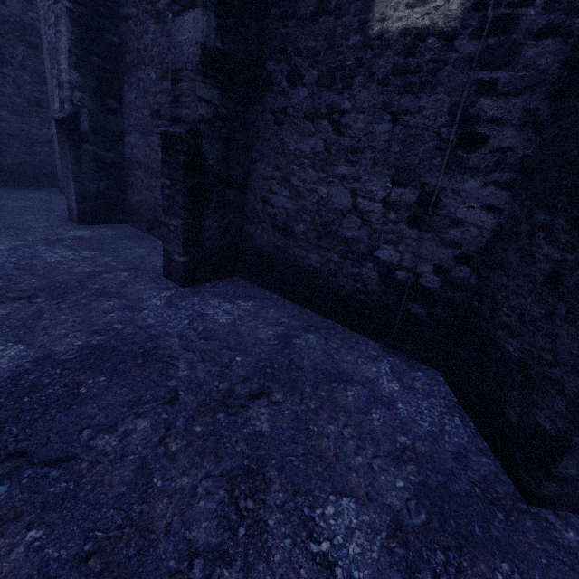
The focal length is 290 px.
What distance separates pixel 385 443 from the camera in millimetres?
2545

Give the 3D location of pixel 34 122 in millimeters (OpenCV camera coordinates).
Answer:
(-8604, -5640, 9781)

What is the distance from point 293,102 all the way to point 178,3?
1.81 m

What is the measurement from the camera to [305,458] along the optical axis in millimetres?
2281

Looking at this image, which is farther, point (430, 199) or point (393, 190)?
point (393, 190)

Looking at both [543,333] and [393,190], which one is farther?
[393,190]

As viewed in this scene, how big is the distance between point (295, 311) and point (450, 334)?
7.21 feet

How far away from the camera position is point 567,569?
1867 millimetres

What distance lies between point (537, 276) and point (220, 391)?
9.96 feet

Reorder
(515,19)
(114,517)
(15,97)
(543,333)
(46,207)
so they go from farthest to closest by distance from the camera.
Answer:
(15,97) → (46,207) → (515,19) → (543,333) → (114,517)

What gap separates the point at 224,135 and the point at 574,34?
12.8ft

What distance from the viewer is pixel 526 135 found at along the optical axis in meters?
2.80

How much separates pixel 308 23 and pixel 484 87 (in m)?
2.45

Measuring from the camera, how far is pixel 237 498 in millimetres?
1920

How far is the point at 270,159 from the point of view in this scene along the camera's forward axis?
463cm

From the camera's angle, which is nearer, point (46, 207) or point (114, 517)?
point (114, 517)

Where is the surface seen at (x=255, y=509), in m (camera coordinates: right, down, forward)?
(-0.22, 1.43, 1.88)

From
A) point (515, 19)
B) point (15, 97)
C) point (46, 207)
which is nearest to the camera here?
point (515, 19)

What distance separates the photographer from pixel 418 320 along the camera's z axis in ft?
12.4

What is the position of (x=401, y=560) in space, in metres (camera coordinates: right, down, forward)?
(0.68, 1.64, 1.76)

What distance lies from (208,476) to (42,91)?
44.0ft

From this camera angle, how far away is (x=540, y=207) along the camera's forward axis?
103 inches

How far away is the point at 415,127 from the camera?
3344mm
